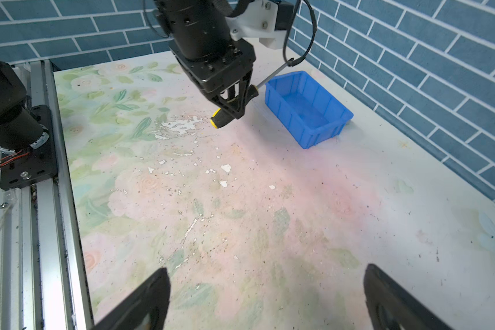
* **the bin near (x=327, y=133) sideways distance from gripper:** right 154 millimeters
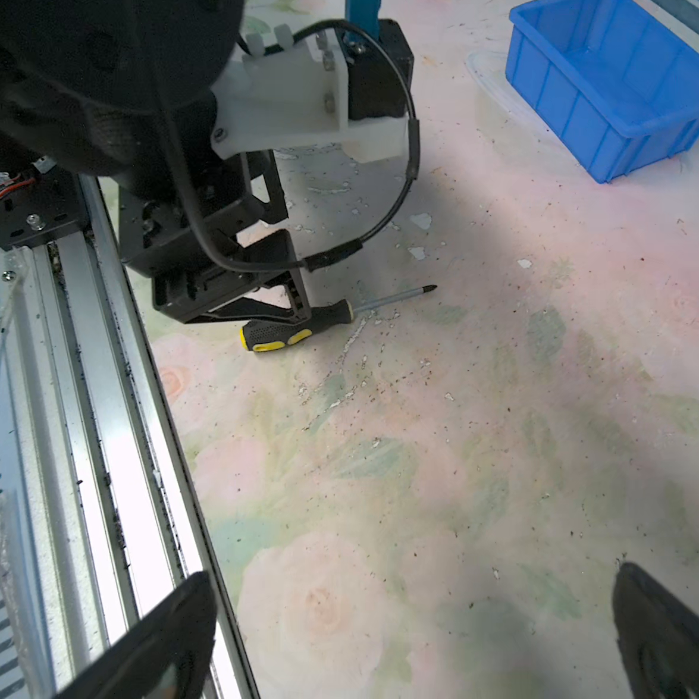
* **the blue bin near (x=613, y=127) sideways distance from gripper:** right 185 millimeters
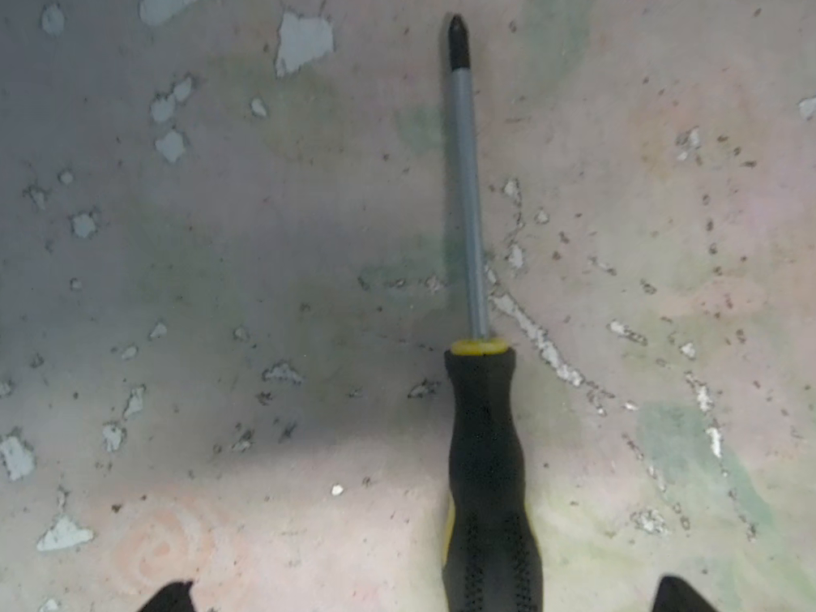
* **the screwdriver near (x=490, y=516) sideways distance from gripper:** right 16 millimeters
